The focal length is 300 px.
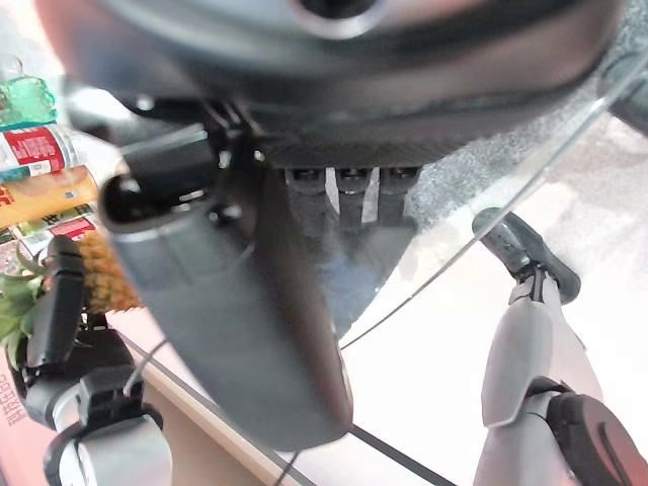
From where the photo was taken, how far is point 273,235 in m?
0.060

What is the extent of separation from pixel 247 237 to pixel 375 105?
0.029 m

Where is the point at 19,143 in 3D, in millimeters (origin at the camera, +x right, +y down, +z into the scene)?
(-371, -134, 370)

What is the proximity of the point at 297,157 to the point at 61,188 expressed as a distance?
0.477 meters

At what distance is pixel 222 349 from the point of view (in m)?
0.065

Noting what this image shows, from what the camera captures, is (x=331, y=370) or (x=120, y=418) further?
(x=120, y=418)

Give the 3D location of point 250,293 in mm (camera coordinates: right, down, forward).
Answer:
(-14, 8, 57)

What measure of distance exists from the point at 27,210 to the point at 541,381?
1.945 feet

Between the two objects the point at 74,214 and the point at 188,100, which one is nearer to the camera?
the point at 188,100

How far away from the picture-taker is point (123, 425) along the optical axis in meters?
0.230

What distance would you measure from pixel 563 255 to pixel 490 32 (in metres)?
0.625

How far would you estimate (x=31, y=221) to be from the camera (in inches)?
15.86

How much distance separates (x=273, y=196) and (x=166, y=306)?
0.097 ft

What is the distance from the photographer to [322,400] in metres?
0.085

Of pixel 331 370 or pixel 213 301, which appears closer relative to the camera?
pixel 213 301

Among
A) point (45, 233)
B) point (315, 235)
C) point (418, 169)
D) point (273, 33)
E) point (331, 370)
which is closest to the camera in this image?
point (273, 33)

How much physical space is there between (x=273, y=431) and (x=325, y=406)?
1.7 centimetres

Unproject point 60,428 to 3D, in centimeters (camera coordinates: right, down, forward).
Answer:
(-19.7, 13.2, 22.7)

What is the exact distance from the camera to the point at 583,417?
211 mm

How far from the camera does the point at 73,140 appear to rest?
16.28 inches

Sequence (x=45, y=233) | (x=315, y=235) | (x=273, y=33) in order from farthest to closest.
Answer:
(x=45, y=233) → (x=315, y=235) → (x=273, y=33)

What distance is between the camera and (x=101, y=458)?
209 mm

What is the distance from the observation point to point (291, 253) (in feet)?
0.217
